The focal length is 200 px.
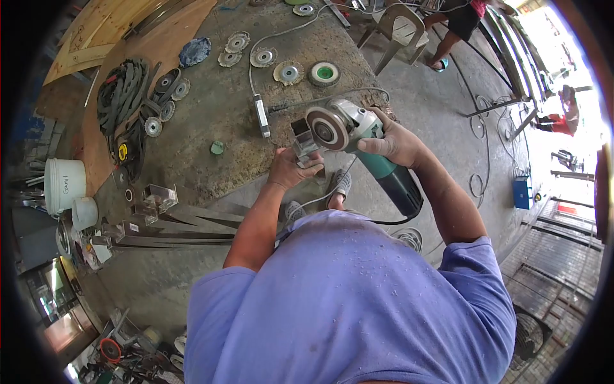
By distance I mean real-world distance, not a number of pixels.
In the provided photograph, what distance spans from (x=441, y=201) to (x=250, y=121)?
53.1 cm

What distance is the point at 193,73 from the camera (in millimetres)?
503

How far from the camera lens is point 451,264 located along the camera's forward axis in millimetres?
263

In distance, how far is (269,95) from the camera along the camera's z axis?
53.1cm

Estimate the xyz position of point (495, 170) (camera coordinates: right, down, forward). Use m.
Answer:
(1.946, -0.260, 1.377)

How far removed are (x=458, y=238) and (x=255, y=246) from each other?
381 mm

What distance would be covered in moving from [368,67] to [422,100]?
3.700 ft

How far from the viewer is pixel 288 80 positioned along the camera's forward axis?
51.7 centimetres

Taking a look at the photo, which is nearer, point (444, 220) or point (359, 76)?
point (444, 220)

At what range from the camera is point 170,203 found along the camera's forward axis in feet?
1.158

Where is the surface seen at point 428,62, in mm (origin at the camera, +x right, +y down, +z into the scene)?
(1078, -1217, 1260)

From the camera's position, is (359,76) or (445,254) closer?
(445,254)

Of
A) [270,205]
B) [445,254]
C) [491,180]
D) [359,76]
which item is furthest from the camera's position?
[491,180]

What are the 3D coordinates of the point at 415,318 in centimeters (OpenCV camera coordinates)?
(10.8, 12.7, 15.2)

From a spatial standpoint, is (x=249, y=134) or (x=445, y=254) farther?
(x=249, y=134)

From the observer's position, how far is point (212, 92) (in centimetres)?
52.2

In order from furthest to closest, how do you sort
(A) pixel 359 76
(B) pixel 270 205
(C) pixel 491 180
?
(C) pixel 491 180 → (A) pixel 359 76 → (B) pixel 270 205

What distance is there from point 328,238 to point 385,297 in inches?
6.23

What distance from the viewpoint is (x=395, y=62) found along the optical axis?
50.02 inches

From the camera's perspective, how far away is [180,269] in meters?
1.325

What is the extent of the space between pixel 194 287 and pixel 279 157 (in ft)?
1.134

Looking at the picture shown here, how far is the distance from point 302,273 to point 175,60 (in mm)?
835

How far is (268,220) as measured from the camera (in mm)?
410
